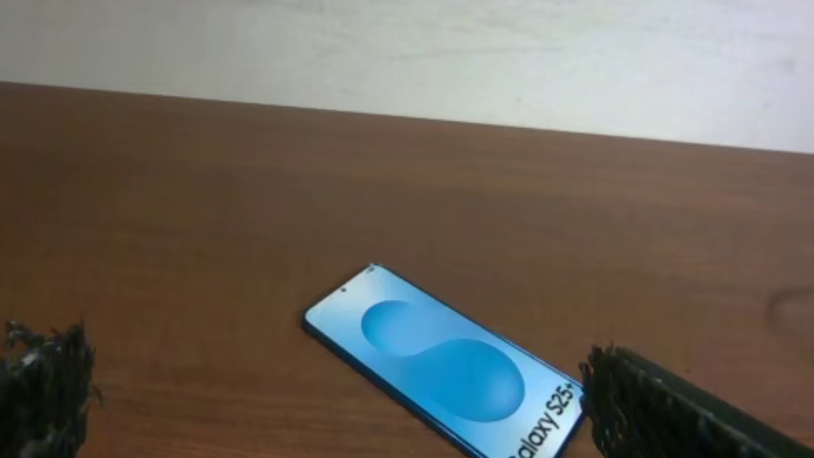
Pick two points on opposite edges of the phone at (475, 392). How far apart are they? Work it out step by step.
Physical size: about 15.8 cm
Edge pixels: (320, 300), (564, 445)
Size in the image = sqrt((564 - 320)^2 + (445 - 300)^2) = 284 px
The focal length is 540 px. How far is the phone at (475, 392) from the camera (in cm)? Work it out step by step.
Depth = focal length * physical size / size in the image = 540 * 15.8 / 284 = 30.0 cm
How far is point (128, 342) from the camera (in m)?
0.318
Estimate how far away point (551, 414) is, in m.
0.281
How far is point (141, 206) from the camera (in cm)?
44.4
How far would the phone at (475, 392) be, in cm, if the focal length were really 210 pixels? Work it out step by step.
Depth = focal length * physical size / size in the image = 210 * 15.8 / 284 = 11.7 cm
